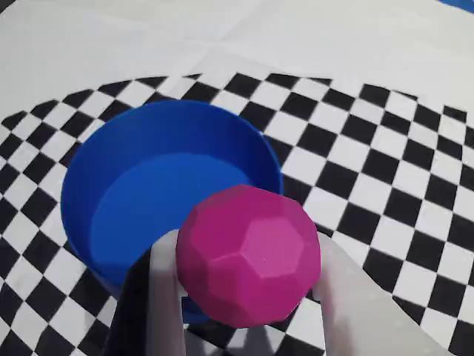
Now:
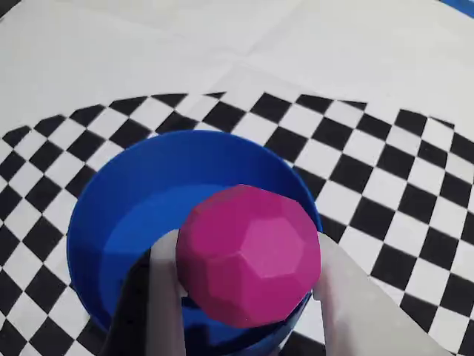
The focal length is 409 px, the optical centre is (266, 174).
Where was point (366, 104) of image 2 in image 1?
[331, 80]
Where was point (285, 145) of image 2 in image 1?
[256, 117]
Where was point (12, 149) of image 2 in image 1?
[10, 132]
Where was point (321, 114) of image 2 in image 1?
[288, 90]
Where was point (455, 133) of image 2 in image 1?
[418, 105]
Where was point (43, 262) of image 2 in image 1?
[39, 228]
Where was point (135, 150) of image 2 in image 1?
[119, 120]
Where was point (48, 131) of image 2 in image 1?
[43, 114]
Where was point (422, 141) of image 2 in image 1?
[384, 111]
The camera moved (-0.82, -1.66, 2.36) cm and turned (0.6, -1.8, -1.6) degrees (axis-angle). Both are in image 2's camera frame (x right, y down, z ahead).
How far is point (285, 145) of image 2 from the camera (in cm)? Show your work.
Match in image 1: (256, 117)
Lens distortion: small
Corrected for the turn = (256, 117) rotated by (-0.6, 1.8, 1.6) degrees = (270, 121)
Shift in y = 121 − 145 = -24 px
Pixels from centre = 121 − 174 = -53 px
Depth = (focal length × move down − pixels from centre × move ahead) / shift = (409 × (-1.66) − (-53) × 2.36) / (-24) = (-678.94 − (-125.08)) / (-24) = -553.86 / (-24) = 23.1 cm
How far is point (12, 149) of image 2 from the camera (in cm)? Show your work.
Match in image 1: (10, 132)
Lens distortion: too large to triangulate
Estimated depth ≈ 22.0 cm
